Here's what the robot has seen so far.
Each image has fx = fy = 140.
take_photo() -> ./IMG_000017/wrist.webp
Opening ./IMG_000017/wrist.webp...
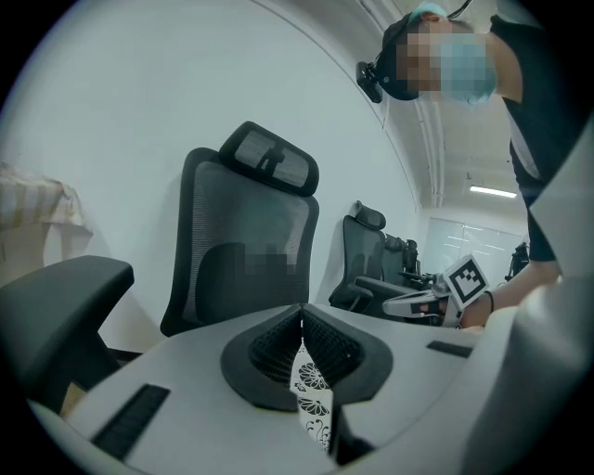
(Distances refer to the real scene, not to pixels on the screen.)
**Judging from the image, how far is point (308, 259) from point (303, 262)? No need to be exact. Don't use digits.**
Twenty-six millimetres.

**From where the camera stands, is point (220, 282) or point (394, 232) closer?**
Point (220, 282).

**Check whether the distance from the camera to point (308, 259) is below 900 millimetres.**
Yes.

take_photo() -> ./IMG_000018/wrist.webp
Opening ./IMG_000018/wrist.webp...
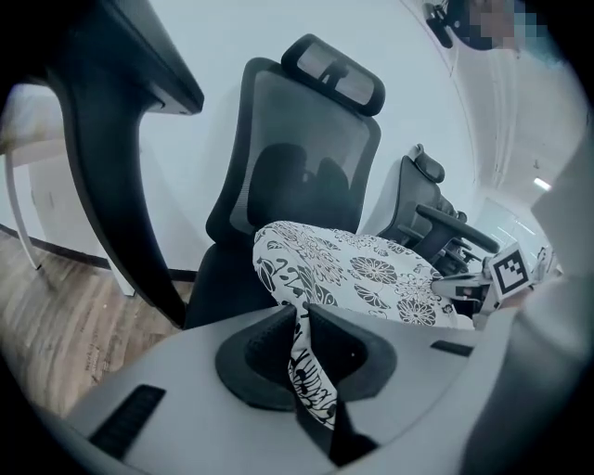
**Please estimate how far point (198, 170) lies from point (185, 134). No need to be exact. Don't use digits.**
One hundred thirty-two millimetres.

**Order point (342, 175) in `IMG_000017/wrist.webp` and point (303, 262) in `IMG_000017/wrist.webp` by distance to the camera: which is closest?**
Point (303, 262) in `IMG_000017/wrist.webp`.

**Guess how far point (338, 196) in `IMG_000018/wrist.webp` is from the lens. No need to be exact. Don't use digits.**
Four hundred thirty-two millimetres.

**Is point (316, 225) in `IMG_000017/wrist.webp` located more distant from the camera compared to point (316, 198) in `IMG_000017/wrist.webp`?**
No.

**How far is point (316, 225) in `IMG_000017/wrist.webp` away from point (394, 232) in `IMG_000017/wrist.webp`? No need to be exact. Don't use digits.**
One thousand six hundred fifty-eight millimetres.

